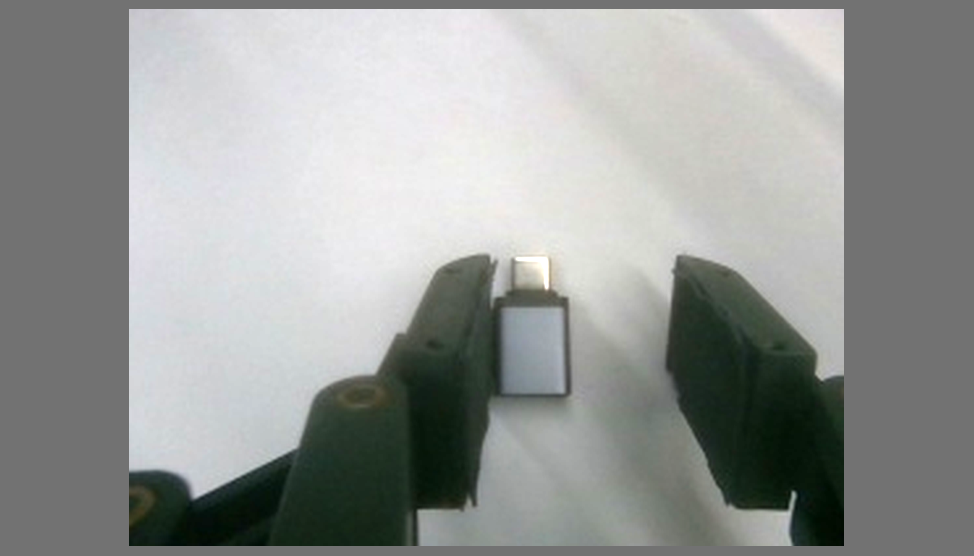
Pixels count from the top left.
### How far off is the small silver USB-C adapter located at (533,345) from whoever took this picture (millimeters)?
106

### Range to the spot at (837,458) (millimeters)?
58

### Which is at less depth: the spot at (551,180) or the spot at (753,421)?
spot at (753,421)

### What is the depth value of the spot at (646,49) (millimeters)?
125

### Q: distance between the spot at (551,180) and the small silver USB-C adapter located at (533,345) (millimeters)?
36

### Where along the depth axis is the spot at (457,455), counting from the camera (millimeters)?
71

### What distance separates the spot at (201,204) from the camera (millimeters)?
124

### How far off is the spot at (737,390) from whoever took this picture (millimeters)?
70

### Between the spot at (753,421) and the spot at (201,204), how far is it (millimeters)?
113

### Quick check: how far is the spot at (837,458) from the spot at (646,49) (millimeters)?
98

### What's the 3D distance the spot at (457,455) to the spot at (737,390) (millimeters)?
36

